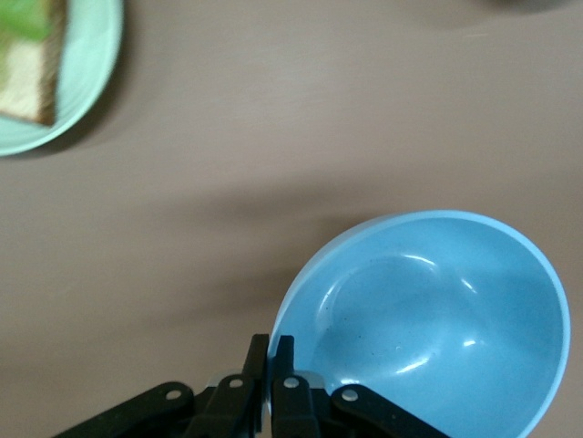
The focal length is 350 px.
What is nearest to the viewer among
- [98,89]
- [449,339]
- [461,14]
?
[449,339]

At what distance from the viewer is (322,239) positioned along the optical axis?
0.290m

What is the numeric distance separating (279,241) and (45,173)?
19.0 centimetres

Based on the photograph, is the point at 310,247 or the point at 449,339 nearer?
the point at 449,339

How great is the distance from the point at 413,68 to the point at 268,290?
209 mm

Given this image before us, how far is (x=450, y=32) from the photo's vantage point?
0.263 meters

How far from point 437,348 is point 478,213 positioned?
0.157m

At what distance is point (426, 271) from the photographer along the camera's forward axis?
7.02 inches

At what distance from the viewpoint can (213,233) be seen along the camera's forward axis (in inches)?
11.23

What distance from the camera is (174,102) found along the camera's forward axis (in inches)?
10.45

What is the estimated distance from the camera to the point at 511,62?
0.270 metres

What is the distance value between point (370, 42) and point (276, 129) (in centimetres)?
9.5

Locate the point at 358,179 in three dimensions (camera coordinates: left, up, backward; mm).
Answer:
(-51, 35, -283)

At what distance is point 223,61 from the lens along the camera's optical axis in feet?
0.856

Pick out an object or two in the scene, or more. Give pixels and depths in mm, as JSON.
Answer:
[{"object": "bowl", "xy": [429, 319], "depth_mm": 182}]

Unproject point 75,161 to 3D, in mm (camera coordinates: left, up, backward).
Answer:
(170, 47, -272)

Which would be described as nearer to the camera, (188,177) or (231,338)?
(188,177)

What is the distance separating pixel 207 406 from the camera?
0.329ft
